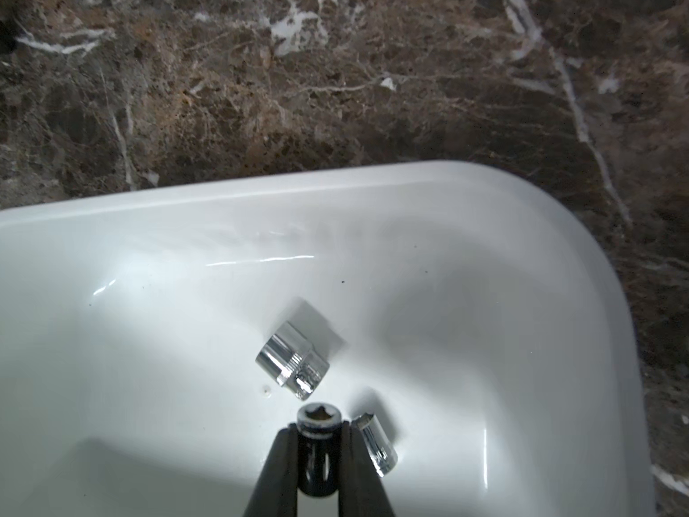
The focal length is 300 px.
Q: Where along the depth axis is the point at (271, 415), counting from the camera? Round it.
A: Approx. 15 cm.
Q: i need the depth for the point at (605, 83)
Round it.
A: Approx. 16 cm.
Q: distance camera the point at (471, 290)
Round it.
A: Approx. 15 cm.
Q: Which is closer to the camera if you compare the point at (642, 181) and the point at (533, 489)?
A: The point at (533, 489).
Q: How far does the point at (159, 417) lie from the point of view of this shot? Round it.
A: Approx. 16 cm.
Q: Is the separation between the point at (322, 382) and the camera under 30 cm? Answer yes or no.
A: Yes.
